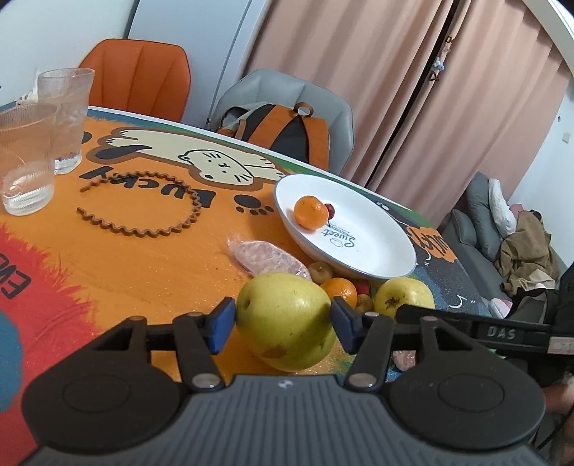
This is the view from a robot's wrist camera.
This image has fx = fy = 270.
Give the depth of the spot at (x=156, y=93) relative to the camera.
813 mm.
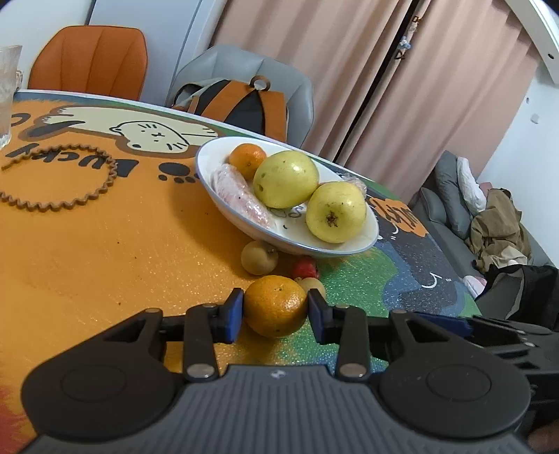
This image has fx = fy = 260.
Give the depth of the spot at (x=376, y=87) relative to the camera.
1356 mm.
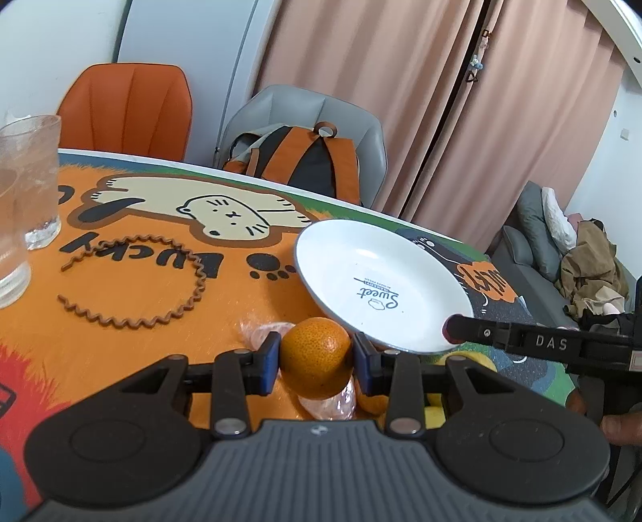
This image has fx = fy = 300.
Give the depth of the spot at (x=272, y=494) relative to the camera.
41 mm.
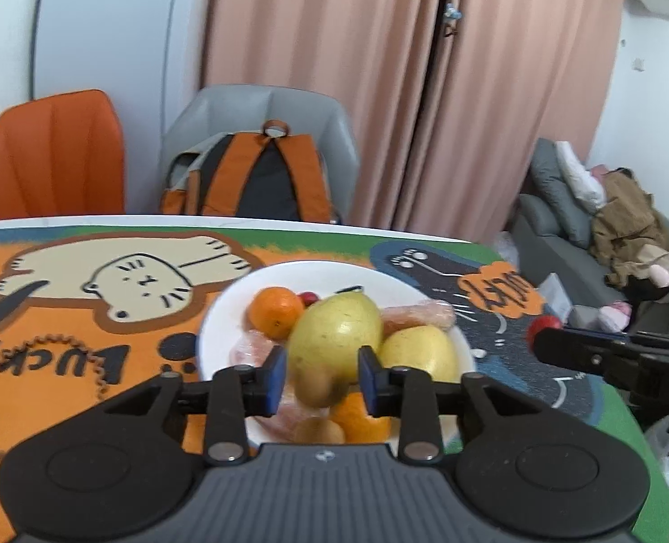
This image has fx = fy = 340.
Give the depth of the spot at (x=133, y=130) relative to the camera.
795 mm.
